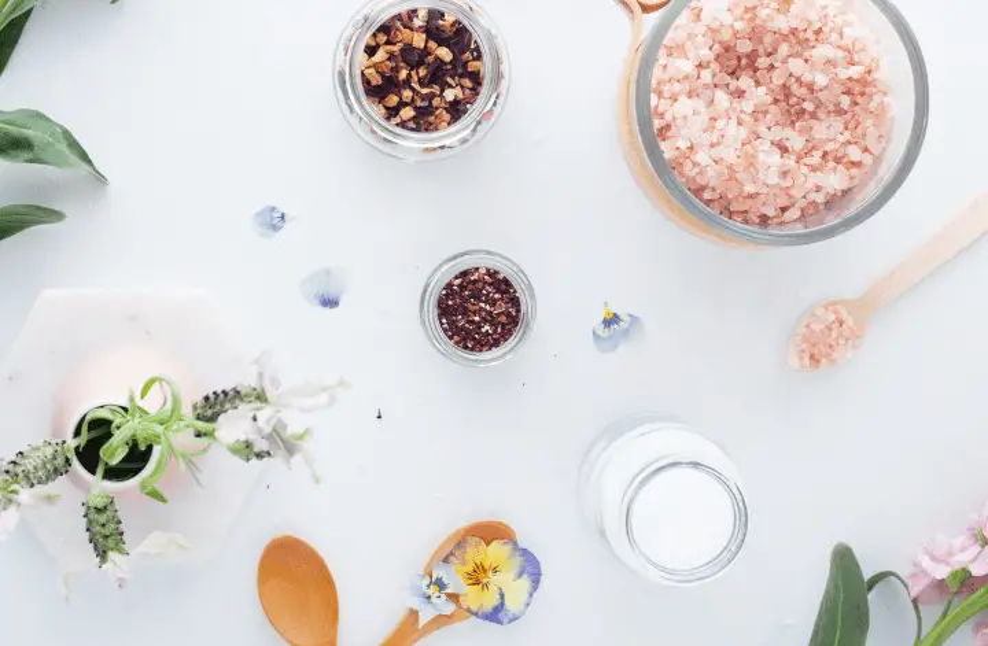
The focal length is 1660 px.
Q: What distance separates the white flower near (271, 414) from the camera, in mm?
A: 583 mm
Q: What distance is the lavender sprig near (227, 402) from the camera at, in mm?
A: 617 mm
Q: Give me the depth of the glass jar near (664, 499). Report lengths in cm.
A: 69.5 cm
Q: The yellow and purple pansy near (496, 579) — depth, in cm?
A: 73.0 cm
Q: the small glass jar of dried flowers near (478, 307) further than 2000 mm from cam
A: no
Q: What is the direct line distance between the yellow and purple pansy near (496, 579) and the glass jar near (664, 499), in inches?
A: 3.5 in
